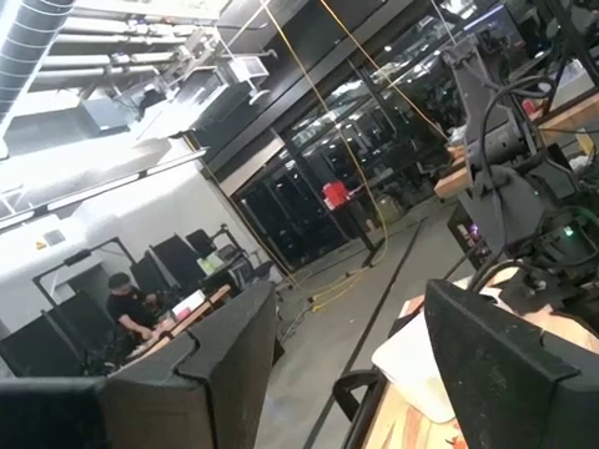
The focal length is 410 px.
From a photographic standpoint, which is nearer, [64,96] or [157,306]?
[64,96]

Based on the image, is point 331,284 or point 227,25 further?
point 331,284

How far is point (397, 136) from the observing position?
4.512m

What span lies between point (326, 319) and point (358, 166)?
1.830m

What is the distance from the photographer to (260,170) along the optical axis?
508.1 cm

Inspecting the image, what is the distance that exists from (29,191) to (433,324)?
14.483 feet

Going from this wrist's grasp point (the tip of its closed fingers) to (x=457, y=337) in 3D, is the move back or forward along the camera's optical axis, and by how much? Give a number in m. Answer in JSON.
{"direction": "back", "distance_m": 0.024}

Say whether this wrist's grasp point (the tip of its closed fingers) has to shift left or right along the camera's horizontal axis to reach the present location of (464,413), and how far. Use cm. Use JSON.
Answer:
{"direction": "right", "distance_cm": 1.9}

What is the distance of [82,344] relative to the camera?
3.551 meters

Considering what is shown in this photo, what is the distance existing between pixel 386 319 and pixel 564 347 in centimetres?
318.5

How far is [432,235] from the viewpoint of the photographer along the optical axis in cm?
416.9

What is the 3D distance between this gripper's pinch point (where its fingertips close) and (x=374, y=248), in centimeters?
498.3

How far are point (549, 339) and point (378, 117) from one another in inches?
185.15

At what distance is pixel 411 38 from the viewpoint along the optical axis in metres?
4.219

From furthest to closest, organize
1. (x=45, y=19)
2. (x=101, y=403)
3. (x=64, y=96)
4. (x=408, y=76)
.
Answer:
1. (x=408, y=76)
2. (x=64, y=96)
3. (x=45, y=19)
4. (x=101, y=403)

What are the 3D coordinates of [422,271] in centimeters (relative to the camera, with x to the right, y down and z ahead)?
(107.1, 40.7, 346.8)

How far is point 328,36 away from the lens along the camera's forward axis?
4479 millimetres

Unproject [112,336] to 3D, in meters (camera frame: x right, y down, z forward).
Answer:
(-1.669, 1.002, 3.681)

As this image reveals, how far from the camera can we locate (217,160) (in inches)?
205.92

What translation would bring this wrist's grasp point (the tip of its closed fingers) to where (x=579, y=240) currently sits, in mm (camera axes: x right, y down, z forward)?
(260, -5, 273)

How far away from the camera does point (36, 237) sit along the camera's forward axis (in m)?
3.837

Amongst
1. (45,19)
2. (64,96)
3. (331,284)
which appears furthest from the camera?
(331,284)

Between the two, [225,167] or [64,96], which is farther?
[225,167]

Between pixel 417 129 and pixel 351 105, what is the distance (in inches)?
31.25

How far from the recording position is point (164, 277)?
414.8 centimetres

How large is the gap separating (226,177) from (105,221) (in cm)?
156.4

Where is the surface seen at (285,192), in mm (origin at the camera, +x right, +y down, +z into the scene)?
(-173, -395, 5053)
